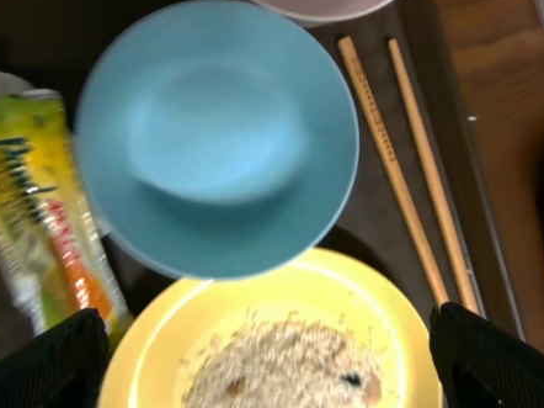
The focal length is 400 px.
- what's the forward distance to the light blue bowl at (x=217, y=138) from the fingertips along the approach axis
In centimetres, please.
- 12.5 centimetres
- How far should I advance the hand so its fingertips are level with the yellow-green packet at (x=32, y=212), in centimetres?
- 8.2 centimetres
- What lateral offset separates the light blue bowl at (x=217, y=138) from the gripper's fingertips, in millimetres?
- 23 millimetres left
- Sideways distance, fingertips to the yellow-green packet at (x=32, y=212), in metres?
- 0.101 metres left
